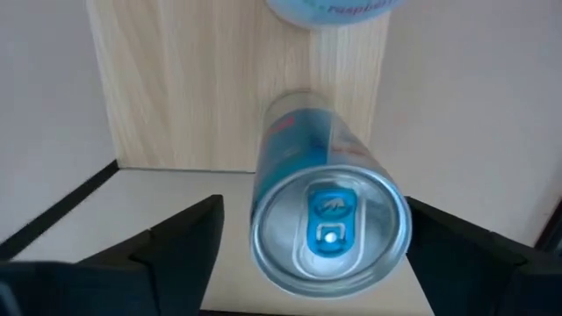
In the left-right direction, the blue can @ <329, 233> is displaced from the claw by 0.1 in right.
